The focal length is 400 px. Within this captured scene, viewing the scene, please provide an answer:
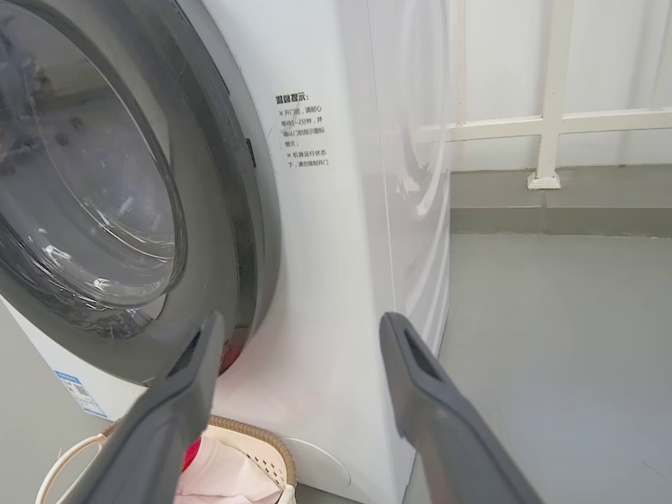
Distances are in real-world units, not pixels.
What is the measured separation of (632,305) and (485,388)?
365 millimetres

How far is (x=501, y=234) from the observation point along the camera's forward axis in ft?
3.67

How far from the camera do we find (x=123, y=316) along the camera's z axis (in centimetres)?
42.2

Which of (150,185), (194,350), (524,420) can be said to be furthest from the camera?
(524,420)

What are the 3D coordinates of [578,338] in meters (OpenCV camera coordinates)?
(0.433, 0.157, 0.753)

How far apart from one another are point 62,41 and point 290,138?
210 mm

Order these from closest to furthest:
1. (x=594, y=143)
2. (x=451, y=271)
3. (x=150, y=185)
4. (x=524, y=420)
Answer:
(x=150, y=185), (x=524, y=420), (x=451, y=271), (x=594, y=143)

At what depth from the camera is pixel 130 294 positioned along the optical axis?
44.5cm

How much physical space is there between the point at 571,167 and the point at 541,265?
0.44m

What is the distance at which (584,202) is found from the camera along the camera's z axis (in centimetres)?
104.1

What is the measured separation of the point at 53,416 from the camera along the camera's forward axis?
73.5cm

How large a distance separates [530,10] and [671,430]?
0.97m

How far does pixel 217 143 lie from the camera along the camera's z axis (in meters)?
0.25

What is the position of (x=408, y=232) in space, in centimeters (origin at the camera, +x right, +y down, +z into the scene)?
(7.2, -1.9, 42.1)

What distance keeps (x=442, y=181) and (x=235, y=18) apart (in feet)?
1.40

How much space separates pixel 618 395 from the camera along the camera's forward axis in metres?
0.64

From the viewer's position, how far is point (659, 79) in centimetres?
103.0

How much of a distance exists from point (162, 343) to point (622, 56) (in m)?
1.23

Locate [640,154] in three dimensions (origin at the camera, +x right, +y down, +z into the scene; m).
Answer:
(0.816, -0.260, 1.179)

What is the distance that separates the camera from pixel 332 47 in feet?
0.79

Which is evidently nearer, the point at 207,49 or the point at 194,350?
the point at 194,350

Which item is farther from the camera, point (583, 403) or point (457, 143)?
point (457, 143)
